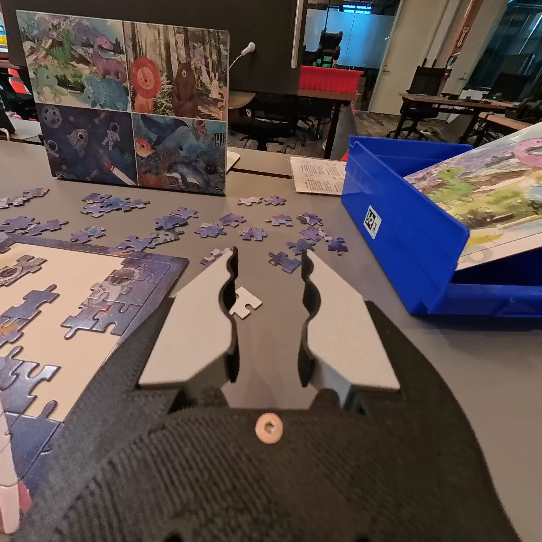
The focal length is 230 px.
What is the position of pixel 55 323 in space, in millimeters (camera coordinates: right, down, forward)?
(-185, 45, 194)

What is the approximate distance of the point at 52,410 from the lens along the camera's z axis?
0.487 ft

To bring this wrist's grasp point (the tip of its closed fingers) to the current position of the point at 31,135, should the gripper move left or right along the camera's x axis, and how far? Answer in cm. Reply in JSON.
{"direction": "left", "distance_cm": 59.0}

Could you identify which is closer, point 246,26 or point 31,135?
point 246,26

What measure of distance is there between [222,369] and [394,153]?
43.9 centimetres

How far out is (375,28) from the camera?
4.769m

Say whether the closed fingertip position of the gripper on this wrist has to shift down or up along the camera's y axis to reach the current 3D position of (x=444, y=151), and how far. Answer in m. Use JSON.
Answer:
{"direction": "up", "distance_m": 0.183}

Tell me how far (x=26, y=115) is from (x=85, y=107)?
8.739 feet

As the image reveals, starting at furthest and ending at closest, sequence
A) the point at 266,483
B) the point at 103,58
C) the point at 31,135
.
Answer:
1. the point at 31,135
2. the point at 103,58
3. the point at 266,483

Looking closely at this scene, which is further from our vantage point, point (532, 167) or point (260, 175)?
point (260, 175)

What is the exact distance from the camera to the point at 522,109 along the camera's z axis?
159.1cm

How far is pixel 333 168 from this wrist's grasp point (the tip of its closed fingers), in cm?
48.0

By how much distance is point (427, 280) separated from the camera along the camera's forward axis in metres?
0.200

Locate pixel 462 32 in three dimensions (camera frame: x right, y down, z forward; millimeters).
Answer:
(3491, -4361, 4150)

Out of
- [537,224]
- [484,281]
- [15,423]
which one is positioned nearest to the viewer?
[15,423]

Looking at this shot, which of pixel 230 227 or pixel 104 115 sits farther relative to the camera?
pixel 104 115

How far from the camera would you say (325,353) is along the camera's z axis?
71mm

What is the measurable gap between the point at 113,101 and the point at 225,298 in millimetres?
438

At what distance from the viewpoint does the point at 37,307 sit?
205mm

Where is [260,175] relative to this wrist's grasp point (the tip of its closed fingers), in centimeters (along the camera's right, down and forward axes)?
(-2.3, -19.1, 33.5)

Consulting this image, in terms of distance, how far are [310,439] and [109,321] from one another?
21.3 centimetres

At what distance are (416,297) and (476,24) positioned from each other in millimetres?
7332

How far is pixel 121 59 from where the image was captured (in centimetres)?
33.5

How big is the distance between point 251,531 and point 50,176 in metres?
0.577

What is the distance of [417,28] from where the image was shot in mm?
4575

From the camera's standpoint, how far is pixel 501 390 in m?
0.181

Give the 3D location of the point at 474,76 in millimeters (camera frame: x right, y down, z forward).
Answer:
(4211, -4024, 4701)
